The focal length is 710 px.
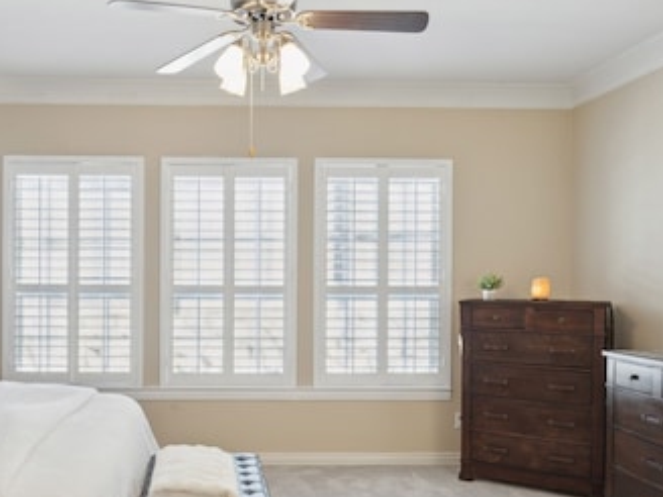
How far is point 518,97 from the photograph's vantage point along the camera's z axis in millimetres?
5664

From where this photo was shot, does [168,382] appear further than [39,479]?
Yes

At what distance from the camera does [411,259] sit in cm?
550

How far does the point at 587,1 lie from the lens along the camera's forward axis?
159 inches

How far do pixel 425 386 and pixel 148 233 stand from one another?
7.74 feet

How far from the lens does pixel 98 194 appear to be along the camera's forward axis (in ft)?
16.7

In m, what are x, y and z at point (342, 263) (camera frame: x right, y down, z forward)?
(0.07, 0.12, 5.39)

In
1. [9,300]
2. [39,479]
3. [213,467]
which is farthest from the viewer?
[9,300]

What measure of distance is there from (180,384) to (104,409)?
1.72 metres

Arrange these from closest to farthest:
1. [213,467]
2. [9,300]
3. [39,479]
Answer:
1. [39,479]
2. [213,467]
3. [9,300]

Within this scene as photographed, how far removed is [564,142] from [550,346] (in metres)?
1.69

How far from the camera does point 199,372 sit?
5171 mm

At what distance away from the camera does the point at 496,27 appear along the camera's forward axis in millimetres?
4381

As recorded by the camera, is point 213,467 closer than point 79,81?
Yes

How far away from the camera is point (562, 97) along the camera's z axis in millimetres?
5721

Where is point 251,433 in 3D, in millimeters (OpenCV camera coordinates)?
(-597, 1380, 5228)

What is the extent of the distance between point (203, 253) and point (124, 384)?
3.71 feet

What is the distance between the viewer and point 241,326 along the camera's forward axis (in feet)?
17.2

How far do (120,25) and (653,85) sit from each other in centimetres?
327

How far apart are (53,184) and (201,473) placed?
2996 mm

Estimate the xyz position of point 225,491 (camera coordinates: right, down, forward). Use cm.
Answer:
(-42, 96, 274)

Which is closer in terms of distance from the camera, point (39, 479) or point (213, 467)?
point (39, 479)

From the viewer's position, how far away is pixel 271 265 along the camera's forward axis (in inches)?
209
